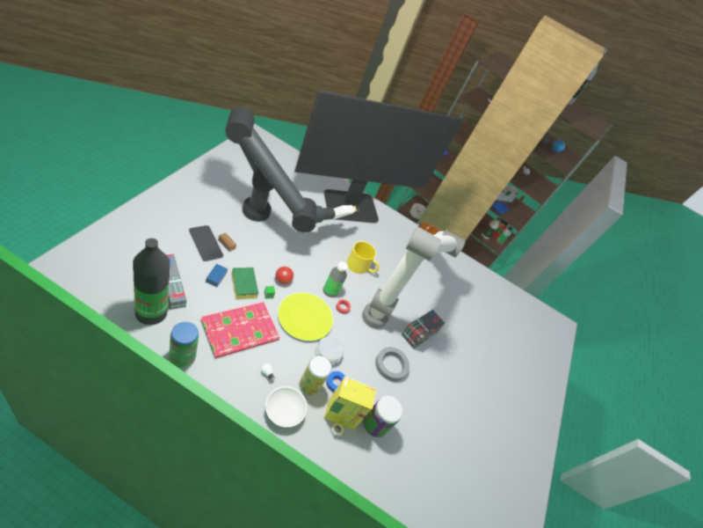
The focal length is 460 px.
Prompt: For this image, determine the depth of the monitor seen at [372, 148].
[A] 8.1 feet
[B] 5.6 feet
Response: [B] 5.6 feet

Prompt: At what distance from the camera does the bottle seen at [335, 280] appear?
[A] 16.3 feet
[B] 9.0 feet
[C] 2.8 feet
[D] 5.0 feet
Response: [D] 5.0 feet

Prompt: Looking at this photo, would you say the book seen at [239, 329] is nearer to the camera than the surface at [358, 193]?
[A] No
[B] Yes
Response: [B] Yes

